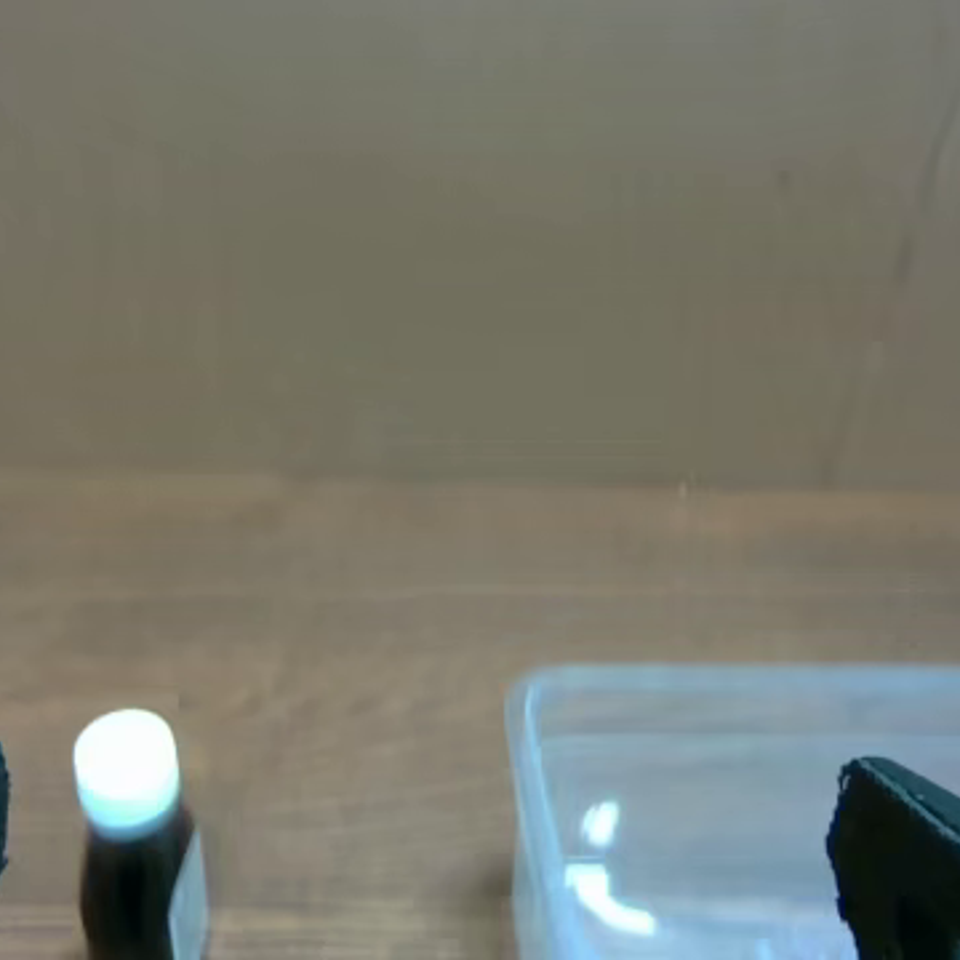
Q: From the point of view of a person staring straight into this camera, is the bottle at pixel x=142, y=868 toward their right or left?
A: right
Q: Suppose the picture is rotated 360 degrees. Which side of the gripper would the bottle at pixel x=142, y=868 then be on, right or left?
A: left
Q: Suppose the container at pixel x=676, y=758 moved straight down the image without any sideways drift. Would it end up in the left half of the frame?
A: no
